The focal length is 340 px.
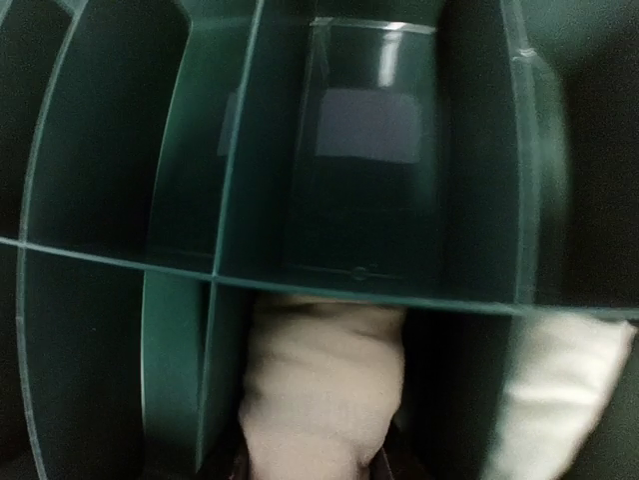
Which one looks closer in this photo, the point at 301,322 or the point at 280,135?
the point at 301,322

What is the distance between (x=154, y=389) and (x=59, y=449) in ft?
0.181

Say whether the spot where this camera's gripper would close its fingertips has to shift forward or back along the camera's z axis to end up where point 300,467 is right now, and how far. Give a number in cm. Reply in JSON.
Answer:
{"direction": "back", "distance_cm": 3.0}

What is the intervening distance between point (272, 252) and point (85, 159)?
2.95 inches

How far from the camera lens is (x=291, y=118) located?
0.388 ft

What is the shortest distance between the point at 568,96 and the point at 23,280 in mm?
203

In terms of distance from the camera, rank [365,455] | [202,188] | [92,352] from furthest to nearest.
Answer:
[202,188], [92,352], [365,455]

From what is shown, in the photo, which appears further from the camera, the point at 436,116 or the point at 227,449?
the point at 436,116

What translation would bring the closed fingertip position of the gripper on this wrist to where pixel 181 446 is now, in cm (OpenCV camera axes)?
(-6.0, 4.2, 3.7)

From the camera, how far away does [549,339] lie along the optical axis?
0.075 m

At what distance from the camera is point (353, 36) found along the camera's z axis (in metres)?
0.130

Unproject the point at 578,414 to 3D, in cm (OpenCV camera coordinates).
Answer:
(7.9, 5.1, 7.1)

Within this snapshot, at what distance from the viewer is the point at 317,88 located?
5.12 inches

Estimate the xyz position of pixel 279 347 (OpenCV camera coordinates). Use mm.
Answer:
(-7, 23, 73)

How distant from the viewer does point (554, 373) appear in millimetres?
74

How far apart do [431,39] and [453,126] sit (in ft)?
0.141

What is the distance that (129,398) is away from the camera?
124mm

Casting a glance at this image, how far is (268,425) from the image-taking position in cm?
6.7

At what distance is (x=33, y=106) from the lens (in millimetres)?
119

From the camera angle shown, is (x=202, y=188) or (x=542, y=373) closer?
(x=542, y=373)

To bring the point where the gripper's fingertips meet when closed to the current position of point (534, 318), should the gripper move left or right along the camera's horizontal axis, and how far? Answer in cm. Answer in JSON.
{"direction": "right", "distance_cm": 6.0}

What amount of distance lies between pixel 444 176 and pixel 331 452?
0.102m

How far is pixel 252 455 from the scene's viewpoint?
66 mm

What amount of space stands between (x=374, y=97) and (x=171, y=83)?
0.092 m

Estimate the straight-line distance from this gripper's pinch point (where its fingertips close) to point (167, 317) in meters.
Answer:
0.075

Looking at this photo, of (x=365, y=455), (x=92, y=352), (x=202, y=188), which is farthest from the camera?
(x=202, y=188)

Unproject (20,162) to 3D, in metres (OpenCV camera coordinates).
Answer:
(-0.136, -0.036, 0.117)
